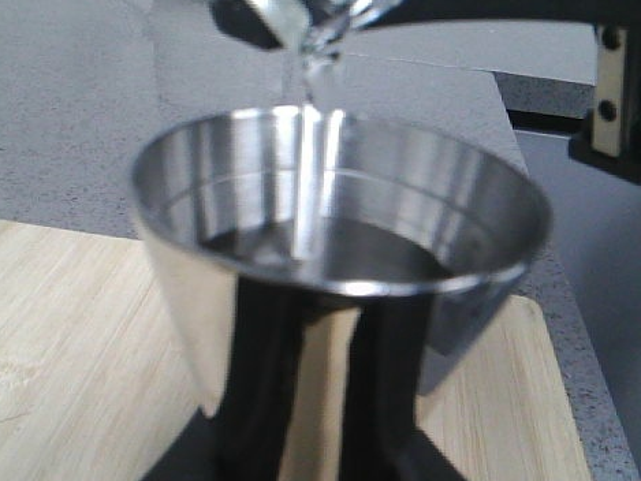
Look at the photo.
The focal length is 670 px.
Query: What's the distance to the spot at x=319, y=343 from the camera position? No need to be exact. Don't use digits.
Result: six centimetres
Query: Which of these is closer to the viewer: the spot at x=459, y=66 or the jigger @ x=336, y=260?
Result: the jigger @ x=336, y=260
Query: What's the camera depth reading for the spot at x=310, y=297? No need to be exact. Don't use digits.
Result: six centimetres
Query: how far is the spot at x=530, y=424 from the jigger @ x=336, y=260 in real life
No need to be exact. Don't use digits.
Result: nineteen centimetres
Query: Let me know the depth of the spot at x=377, y=436. No need to be exact. Don't use digits.
Result: eight centimetres
